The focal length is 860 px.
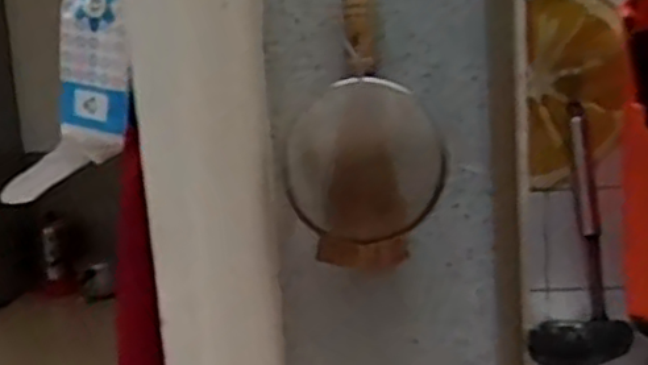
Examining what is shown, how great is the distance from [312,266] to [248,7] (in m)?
0.233

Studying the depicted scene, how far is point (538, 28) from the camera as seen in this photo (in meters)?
0.721

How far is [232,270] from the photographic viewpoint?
0.720 metres

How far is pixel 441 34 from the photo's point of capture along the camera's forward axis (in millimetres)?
735

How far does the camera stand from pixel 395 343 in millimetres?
777

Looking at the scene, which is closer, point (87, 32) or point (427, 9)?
point (427, 9)

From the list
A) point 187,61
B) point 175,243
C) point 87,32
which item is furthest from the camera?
point 87,32

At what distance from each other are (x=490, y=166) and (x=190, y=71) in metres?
0.266

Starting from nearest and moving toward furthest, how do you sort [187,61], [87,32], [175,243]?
1. [187,61]
2. [175,243]
3. [87,32]

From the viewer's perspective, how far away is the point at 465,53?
739 millimetres

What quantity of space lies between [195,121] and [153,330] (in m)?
0.244

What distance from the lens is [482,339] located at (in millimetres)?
767

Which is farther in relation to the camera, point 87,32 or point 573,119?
point 87,32

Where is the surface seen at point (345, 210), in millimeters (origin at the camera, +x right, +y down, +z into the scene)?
(19, 24, 744)

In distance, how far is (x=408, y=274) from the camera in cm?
75.8

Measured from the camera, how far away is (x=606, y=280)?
721 mm

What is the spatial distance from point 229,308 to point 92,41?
317 mm

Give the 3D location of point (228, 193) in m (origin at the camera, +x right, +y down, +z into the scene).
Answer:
(-0.079, 0.009, 0.705)

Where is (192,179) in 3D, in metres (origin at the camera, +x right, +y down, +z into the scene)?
(-0.106, -0.002, 0.692)

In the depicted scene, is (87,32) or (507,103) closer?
(507,103)

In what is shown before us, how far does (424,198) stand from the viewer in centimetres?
69.3

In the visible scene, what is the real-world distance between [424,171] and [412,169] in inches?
0.41

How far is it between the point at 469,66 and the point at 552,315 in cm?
22.6
